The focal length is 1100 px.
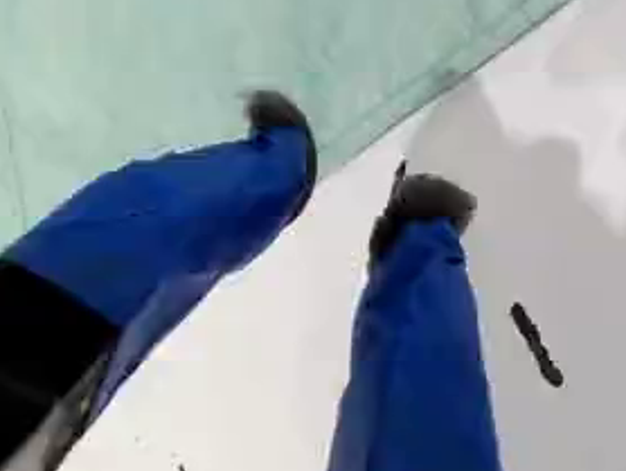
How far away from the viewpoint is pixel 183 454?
25.0 centimetres

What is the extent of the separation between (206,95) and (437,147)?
0.059 m

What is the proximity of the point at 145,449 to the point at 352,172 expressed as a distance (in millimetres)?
87

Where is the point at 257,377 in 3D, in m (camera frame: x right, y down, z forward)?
(-0.012, 0.031, 0.237)

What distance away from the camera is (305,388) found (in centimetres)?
23.0

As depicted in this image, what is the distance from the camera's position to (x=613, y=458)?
0.187 m

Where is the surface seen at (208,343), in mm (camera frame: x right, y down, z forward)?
(-23, 24, 245)

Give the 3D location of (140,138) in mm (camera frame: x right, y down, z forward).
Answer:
(-38, -22, 251)

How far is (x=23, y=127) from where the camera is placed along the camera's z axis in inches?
10.76

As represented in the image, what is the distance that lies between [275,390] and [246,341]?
13 mm

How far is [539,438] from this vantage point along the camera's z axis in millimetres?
195

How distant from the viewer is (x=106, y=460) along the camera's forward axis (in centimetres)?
26.4

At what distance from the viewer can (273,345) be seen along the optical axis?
23.4 cm

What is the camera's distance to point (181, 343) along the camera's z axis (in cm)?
24.9

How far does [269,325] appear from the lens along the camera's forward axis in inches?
9.23
